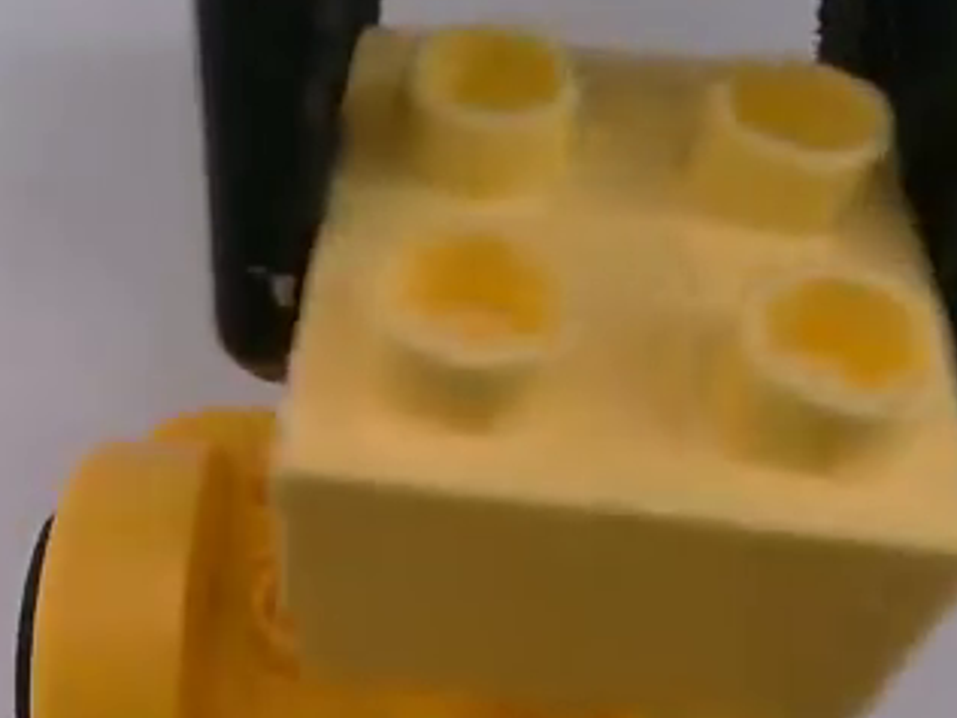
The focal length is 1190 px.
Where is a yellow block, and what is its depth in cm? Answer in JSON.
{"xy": [628, 440], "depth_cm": 5.6}
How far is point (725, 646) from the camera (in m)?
0.061
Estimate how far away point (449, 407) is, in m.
0.055
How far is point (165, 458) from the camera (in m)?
0.093
